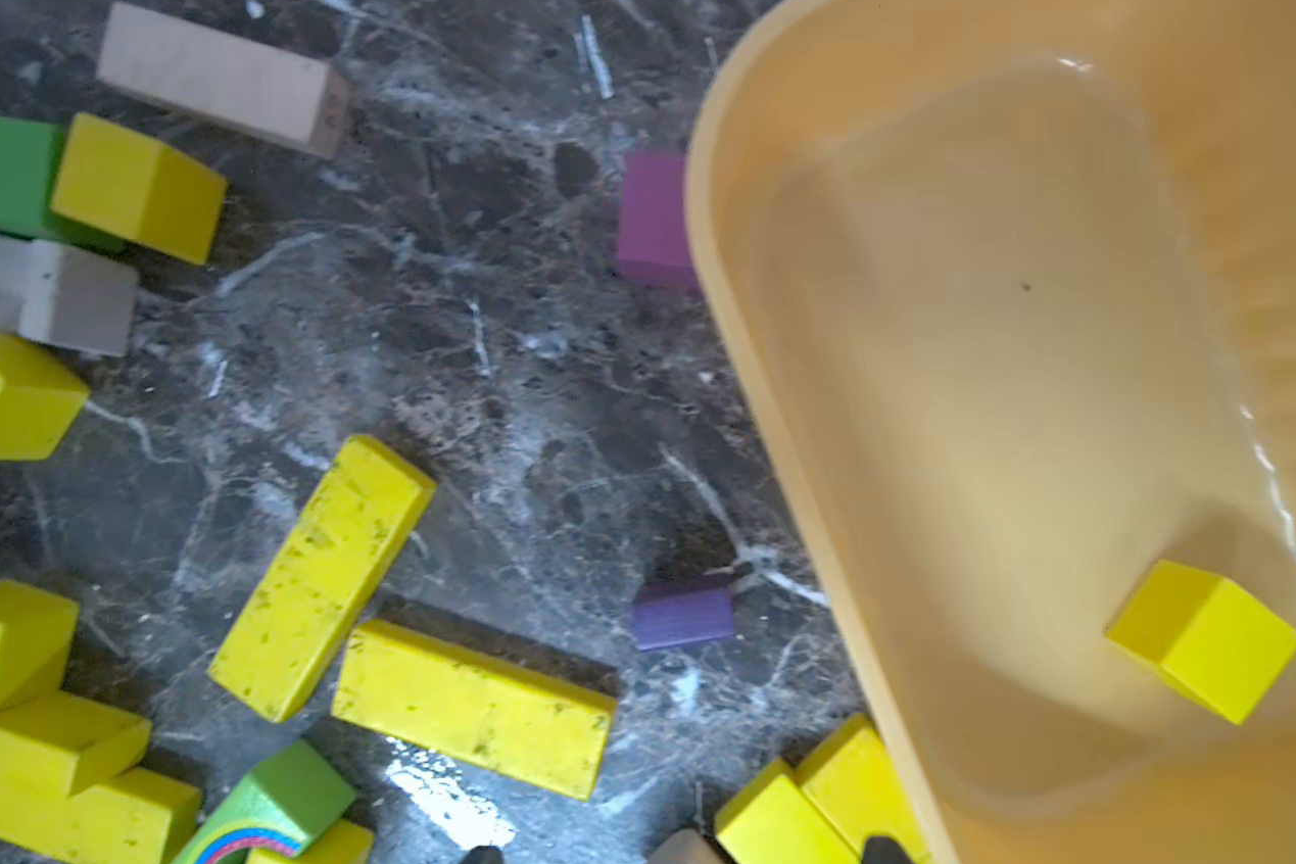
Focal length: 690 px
Which sideways nudge to the yellow cube at (1191, 626) is the risky one with the yellow bar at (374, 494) nearby, left or right from the camera's view?
left
Does dragging the yellow bar leftward take it away from the middle of the image?
yes
